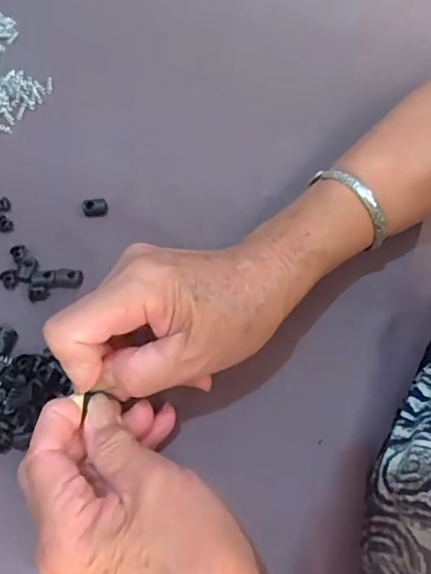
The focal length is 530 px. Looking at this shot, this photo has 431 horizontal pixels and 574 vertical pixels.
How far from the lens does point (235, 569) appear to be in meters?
0.230

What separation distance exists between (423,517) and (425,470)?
0.077 feet

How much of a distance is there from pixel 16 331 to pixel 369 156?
0.233 m

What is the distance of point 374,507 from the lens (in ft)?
1.045

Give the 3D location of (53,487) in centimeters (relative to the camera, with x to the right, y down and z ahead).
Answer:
(-6.8, 8.3, 24.1)

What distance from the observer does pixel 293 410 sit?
0.305 m

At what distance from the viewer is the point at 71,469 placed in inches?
9.84

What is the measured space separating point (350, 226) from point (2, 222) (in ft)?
0.745

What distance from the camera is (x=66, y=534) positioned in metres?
0.230

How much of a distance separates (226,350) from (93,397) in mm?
72

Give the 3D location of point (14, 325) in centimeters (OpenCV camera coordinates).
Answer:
(-12.1, 2.1, 33.5)

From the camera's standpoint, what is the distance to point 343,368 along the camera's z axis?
1.015ft

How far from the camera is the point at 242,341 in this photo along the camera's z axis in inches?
10.37

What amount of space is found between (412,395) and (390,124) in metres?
0.168

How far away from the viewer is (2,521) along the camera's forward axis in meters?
0.319

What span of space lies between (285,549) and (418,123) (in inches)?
9.47

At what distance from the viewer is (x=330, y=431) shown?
29.9cm

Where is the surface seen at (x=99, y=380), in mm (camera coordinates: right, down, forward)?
(-56, 44, 271)
